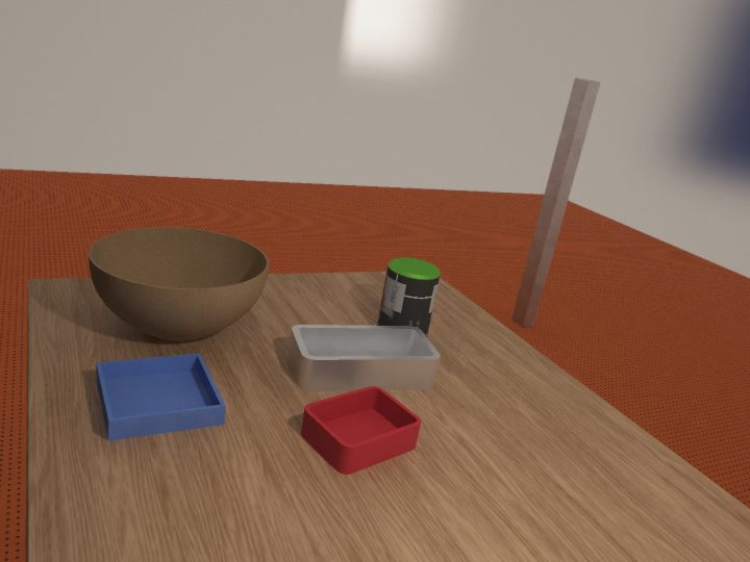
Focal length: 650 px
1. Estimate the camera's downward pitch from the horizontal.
~21°.
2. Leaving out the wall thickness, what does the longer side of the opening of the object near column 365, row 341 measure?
~15.9 cm.
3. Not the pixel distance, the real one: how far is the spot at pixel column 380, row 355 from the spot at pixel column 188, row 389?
~25.6 cm.
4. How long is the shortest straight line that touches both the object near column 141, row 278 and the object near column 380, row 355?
~5.7 cm.
